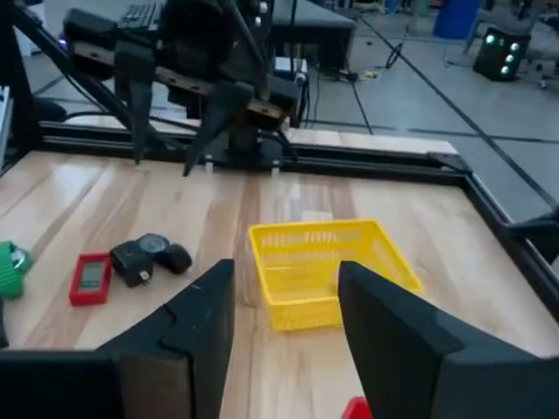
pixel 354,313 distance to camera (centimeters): 9
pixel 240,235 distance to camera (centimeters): 49
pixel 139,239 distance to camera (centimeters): 44
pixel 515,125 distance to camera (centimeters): 349
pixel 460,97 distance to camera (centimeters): 396
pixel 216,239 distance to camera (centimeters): 48
